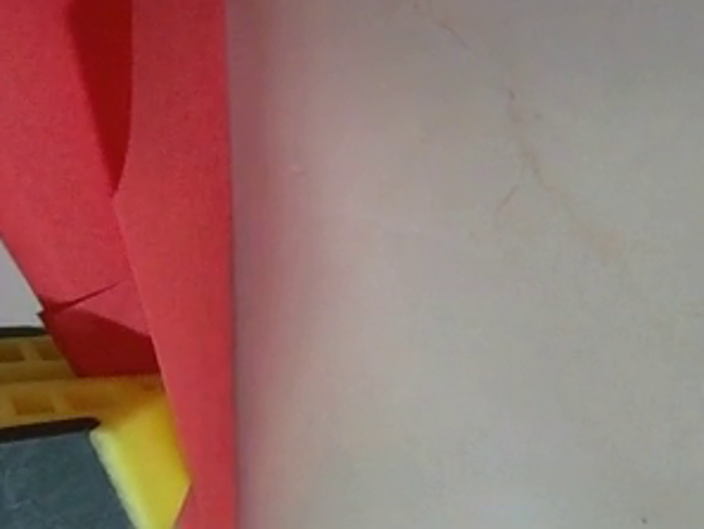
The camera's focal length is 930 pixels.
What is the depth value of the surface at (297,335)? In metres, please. approximately 0.203 metres
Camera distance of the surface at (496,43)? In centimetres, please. approximately 13.9 centimetres
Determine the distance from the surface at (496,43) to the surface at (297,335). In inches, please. approximately 3.4 inches
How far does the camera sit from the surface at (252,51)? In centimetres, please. approximately 19.7 centimetres
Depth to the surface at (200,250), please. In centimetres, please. approximately 20.3 centimetres
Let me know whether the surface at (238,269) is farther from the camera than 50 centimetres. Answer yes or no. no
